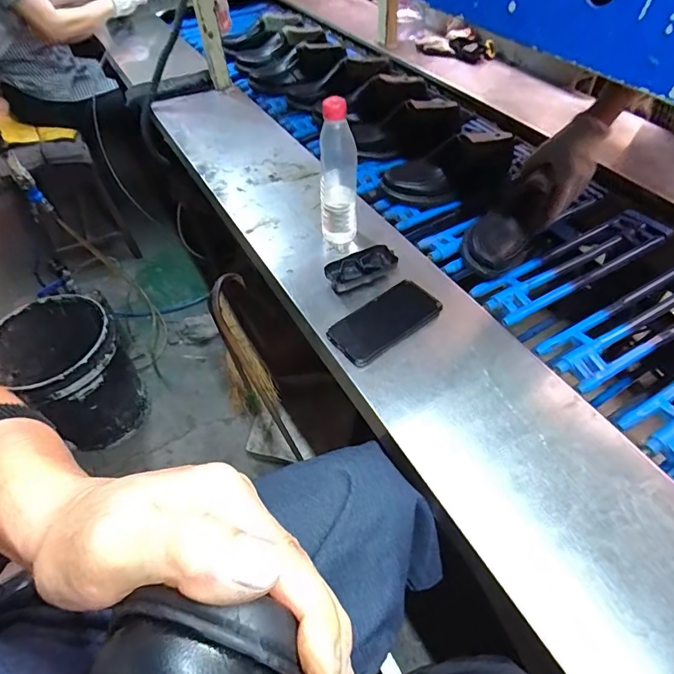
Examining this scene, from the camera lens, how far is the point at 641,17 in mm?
320

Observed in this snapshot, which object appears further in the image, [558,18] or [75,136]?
[75,136]

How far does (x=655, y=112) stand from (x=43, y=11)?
1.750 meters

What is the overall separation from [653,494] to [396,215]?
61.6cm

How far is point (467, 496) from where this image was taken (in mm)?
488

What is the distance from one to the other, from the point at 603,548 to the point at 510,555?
0.097 metres

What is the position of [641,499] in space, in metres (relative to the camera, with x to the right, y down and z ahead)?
(0.329, 0.175, 0.481)

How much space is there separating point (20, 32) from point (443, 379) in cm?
171.3

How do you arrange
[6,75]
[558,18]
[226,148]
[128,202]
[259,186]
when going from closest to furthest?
[558,18] → [259,186] → [226,148] → [6,75] → [128,202]

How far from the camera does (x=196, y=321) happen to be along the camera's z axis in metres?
1.613

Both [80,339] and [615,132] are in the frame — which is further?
[80,339]

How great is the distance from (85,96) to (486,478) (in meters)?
1.799

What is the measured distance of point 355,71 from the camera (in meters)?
1.203

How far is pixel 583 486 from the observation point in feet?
1.613

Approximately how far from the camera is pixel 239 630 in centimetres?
14.4

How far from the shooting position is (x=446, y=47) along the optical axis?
1.341m

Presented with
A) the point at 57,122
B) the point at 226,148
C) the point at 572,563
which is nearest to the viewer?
the point at 572,563

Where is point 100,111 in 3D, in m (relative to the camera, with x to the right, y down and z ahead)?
(-0.858, -0.818, 1.619)

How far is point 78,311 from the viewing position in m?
1.276

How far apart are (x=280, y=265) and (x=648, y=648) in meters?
0.645

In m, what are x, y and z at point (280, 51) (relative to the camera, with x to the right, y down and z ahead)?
(-0.165, -0.832, 1.300)

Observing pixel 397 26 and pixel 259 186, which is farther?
pixel 397 26

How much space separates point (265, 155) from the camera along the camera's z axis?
0.971 m
